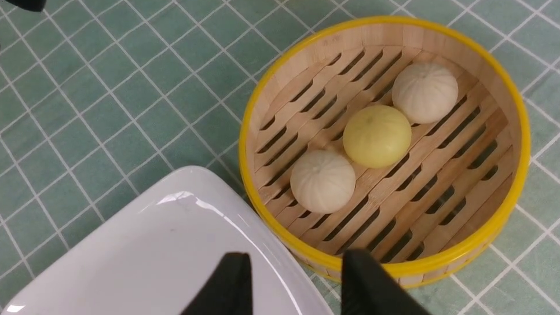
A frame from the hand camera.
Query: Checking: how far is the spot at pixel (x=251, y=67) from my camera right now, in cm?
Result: About 54.1 centimetres from the camera.
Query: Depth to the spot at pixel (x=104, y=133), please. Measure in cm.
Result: 54.0 centimetres or so.
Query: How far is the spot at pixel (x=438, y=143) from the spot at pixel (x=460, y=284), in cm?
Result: About 11.4 centimetres apart.
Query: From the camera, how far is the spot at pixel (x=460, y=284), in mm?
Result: Its depth is about 417 millimetres.
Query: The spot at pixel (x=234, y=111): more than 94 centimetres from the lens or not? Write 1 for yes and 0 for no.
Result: 0
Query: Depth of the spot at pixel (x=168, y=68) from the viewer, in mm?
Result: Maybe 560 millimetres.
